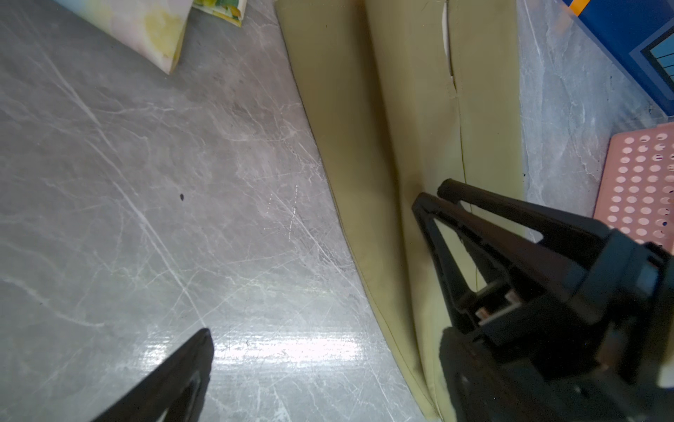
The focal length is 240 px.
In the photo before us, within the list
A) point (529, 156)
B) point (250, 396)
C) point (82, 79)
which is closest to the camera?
point (82, 79)

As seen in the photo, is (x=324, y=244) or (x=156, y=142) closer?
(x=156, y=142)

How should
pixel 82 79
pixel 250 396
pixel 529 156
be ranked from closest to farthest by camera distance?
pixel 82 79 → pixel 250 396 → pixel 529 156

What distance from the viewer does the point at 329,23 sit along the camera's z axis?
0.187 meters

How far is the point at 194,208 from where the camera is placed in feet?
0.531

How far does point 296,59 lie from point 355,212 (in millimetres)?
123

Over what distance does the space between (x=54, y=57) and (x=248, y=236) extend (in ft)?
0.464

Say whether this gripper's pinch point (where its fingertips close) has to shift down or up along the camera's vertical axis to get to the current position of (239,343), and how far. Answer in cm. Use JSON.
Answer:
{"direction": "down", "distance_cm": 4.7}

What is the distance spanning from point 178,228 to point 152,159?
0.044 m

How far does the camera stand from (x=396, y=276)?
0.230 meters

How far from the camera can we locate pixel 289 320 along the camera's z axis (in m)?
0.196

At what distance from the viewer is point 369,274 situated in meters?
0.221

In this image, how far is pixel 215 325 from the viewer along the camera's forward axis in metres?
0.173

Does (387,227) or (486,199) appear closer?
(486,199)

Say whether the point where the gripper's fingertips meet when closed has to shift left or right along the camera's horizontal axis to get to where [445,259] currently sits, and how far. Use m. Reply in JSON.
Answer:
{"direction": "right", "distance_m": 0.073}

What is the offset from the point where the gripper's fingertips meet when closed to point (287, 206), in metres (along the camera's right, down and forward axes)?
(-0.032, -0.051, 0.093)

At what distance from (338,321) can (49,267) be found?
0.649 ft

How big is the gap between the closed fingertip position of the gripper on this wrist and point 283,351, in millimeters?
124

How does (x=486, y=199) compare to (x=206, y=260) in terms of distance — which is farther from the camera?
(x=206, y=260)

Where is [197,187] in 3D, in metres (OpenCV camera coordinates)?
(-0.090, -0.012, 0.162)

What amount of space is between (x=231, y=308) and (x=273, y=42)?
0.612 feet

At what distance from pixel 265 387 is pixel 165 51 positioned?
22.9 centimetres

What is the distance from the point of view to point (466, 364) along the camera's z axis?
0.080 meters

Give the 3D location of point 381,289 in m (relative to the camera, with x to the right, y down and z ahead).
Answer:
(0.051, 0.074, 0.227)

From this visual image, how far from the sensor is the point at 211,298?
0.171 meters

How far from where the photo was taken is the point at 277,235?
0.186m

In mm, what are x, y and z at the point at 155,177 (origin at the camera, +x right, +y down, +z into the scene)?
(-112, -17, 152)
